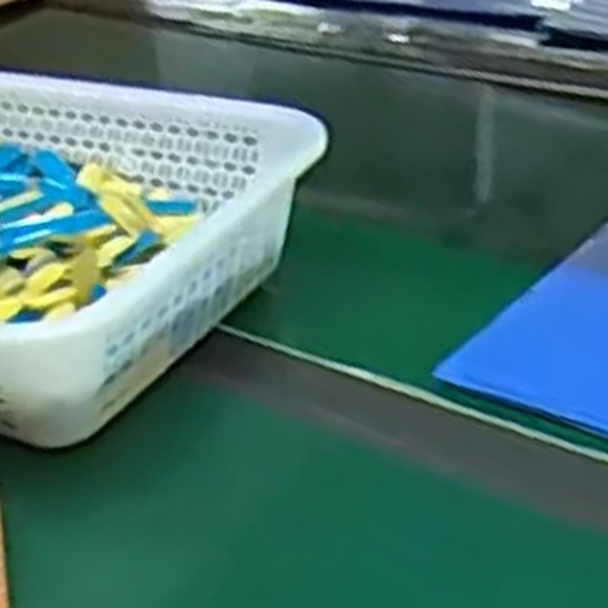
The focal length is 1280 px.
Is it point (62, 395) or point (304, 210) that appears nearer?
point (62, 395)

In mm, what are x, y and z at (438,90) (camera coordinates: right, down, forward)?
(178, -284, 1710)

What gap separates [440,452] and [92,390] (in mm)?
159

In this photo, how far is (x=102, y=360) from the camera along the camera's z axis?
1.850 ft

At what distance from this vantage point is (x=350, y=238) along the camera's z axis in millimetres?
1795

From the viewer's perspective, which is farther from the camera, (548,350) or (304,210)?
(304,210)

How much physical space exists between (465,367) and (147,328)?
0.155 m

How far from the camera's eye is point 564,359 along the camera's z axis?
63.2cm

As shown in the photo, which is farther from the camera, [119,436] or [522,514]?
[119,436]

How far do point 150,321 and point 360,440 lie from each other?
112 millimetres

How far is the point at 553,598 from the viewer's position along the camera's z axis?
516 millimetres

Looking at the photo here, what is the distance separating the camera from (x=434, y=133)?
1.738 m

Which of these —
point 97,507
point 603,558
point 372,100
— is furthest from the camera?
point 372,100

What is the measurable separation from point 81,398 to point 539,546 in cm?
20.6

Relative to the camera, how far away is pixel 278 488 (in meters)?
0.589

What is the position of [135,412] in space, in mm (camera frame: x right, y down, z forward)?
(-82, 53, 622)

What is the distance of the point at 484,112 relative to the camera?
5.666ft

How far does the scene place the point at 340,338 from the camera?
1844 millimetres

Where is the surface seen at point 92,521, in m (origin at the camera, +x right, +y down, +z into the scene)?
(-0.096, 0.098, 0.574)

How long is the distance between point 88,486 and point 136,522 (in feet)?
0.100

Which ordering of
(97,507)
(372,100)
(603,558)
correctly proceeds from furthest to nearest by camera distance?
(372,100)
(97,507)
(603,558)

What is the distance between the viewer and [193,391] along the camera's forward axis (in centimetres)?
62.9

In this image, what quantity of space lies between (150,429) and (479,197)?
1221mm
